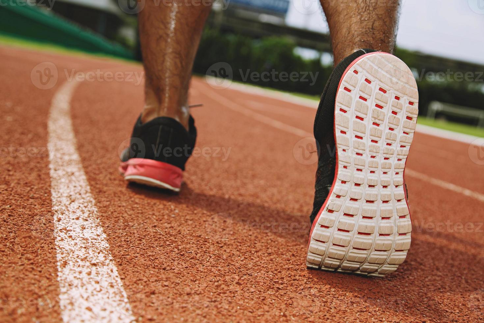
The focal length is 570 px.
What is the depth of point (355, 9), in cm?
69.4
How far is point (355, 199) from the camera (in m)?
0.654
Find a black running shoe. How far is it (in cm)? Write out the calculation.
Location: (362, 165)
Edge pixels: (353, 272), (374, 51)
Size in pixels = √((374 - 353)² + (272 - 51)²) = 222 px
Physical size ≈ 25.4 cm
Depth = focal length × physical size / size in pixels = 570 × 25.4 / 222 = 65.2 cm
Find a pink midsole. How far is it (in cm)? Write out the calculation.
Location: (153, 171)
Edge pixels: (121, 163), (182, 177)
Size in pixels = √((182 - 121)² + (177 - 163)²) = 63 px
Physical size ≈ 8.7 cm
Depth = focal length × physical size / size in pixels = 570 × 8.7 / 63 = 78.7 cm
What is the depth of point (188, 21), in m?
0.811
